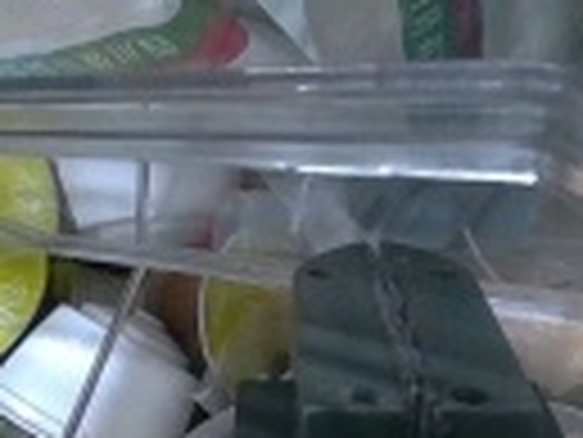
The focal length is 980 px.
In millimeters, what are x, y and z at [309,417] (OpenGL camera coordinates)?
(1, -16, -79)

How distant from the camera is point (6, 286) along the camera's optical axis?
0.788 feet

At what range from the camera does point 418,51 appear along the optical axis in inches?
4.43

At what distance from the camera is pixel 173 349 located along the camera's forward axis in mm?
221

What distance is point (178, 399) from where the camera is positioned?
21.5 cm

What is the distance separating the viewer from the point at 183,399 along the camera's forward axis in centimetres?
21.6

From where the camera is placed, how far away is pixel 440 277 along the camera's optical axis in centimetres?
11.2

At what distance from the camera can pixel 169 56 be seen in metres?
0.099

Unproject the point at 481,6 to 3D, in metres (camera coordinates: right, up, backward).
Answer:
(0.021, 0.023, -0.109)

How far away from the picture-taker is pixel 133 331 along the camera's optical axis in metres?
0.216

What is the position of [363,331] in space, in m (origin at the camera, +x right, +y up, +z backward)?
(0.007, -0.011, -0.094)

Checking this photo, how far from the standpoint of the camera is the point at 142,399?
0.209 meters
